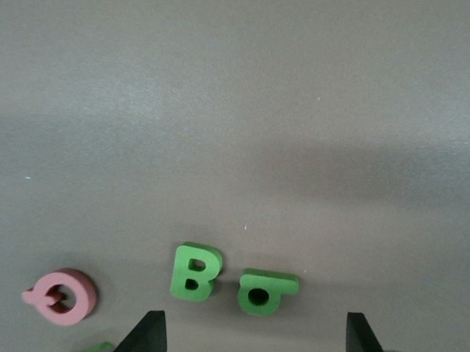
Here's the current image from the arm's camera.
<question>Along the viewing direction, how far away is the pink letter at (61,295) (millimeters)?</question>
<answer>198</answer>
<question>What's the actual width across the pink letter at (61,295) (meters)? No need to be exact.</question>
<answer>0.03</answer>
